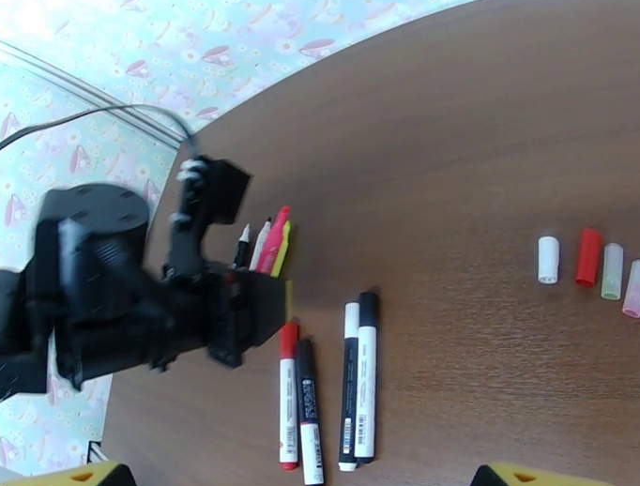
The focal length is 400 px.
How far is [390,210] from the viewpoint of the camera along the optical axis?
374 mm

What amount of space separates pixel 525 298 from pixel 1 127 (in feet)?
3.04

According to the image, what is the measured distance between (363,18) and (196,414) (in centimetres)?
61.4

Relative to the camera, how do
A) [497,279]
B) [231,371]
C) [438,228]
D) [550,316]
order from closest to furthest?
[550,316] → [497,279] → [438,228] → [231,371]

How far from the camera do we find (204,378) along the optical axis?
0.46 metres

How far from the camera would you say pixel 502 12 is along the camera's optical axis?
374mm

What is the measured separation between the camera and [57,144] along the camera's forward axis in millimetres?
687

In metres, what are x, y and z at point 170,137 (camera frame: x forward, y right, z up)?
(0.879, -0.356, 0.260)

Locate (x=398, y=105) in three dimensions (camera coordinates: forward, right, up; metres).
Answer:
(0.425, 0.089, 0.158)

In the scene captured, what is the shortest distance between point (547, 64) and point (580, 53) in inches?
1.65

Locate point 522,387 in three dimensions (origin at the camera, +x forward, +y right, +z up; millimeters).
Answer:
(232, 140, -96)

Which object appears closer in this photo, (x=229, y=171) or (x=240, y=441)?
(x=229, y=171)

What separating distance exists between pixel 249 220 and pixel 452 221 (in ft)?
0.96

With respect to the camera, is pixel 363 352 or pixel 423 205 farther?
pixel 423 205

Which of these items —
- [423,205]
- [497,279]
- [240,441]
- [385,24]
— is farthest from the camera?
[385,24]

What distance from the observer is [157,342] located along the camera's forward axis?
0.782 feet

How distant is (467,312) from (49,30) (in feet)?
2.83

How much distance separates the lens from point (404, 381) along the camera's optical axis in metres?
0.29

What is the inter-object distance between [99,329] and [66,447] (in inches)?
26.41

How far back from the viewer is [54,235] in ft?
0.60

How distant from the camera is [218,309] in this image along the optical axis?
10.71 inches

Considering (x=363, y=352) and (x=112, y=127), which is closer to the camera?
(x=363, y=352)

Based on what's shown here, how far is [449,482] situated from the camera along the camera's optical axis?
9.17 inches
